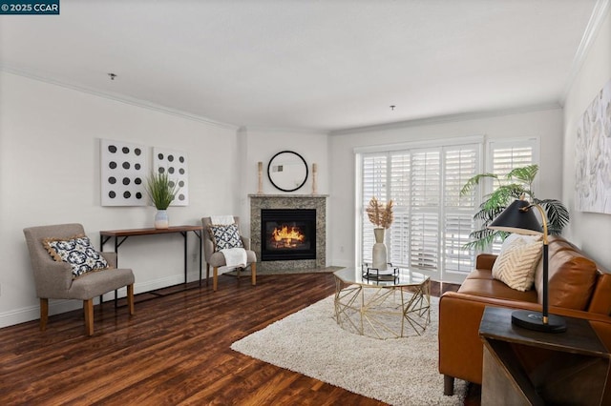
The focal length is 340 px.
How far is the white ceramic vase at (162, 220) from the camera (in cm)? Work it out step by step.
Edges: (161, 209), (161, 228)
Real span: about 24.3 cm
Span in the image = 228 - 209 = 19 px
Depth = focal length * real span / span in the image = 340 * 24.3 / 19 = 434.8 cm
